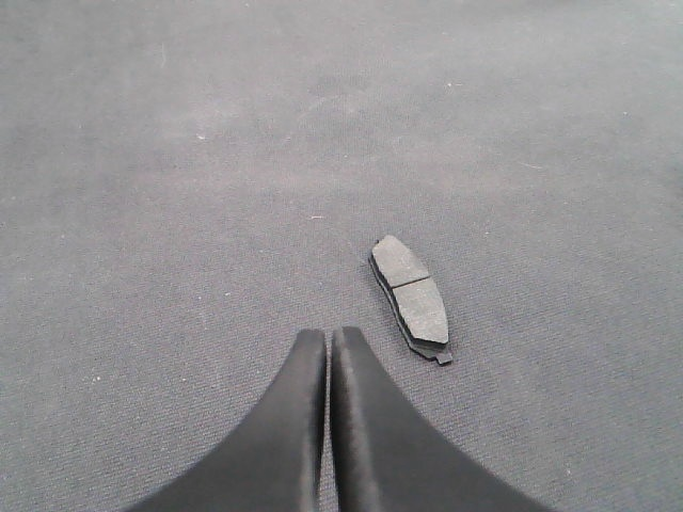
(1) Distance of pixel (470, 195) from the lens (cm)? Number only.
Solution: 46.1
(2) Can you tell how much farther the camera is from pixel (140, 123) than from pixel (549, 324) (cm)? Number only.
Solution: 17.5
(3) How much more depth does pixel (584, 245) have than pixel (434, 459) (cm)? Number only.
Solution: 37.0
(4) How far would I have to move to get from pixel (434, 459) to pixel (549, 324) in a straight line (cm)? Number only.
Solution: 35.4
